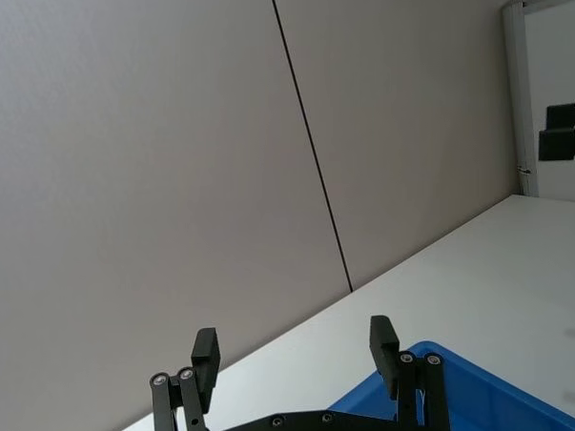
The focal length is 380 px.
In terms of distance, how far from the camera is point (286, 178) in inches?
20.83

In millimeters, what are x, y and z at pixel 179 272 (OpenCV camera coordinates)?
(-137, 72, 478)

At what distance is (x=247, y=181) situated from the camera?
1.645ft

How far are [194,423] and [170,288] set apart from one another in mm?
351

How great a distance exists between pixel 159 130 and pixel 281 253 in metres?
0.236

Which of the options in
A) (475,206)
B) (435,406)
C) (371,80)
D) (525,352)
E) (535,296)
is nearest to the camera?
(435,406)

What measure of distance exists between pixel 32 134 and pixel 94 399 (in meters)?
0.314

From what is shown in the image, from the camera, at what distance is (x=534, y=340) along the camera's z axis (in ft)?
1.366

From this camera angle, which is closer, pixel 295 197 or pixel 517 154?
pixel 295 197

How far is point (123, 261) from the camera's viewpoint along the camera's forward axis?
0.443m

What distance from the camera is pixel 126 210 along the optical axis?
17.12 inches

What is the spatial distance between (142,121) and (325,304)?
0.377 meters

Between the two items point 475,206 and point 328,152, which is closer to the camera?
point 328,152

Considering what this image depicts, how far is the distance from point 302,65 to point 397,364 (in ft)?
1.461

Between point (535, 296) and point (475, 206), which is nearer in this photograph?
point (535, 296)

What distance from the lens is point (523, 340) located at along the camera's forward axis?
0.420 m

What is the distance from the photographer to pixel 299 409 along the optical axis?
41.7 centimetres

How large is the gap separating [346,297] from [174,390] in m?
0.459

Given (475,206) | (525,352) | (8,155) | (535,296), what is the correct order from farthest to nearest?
(475,206)
(535,296)
(525,352)
(8,155)

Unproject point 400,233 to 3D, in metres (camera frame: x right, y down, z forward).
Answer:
(0.195, 0.030, 0.650)

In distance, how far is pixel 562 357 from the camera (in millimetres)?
387

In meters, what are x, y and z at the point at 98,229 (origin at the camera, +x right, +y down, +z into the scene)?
(-0.216, 0.016, 0.424)

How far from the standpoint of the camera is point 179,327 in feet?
1.606
